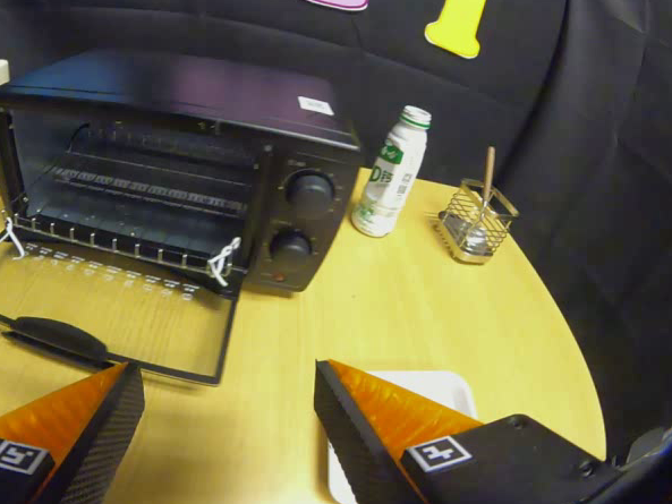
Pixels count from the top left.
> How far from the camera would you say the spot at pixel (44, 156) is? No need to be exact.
about 30 centimeters
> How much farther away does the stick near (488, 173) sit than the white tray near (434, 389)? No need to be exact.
about 23 centimeters
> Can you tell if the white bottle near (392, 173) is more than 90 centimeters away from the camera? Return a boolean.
false
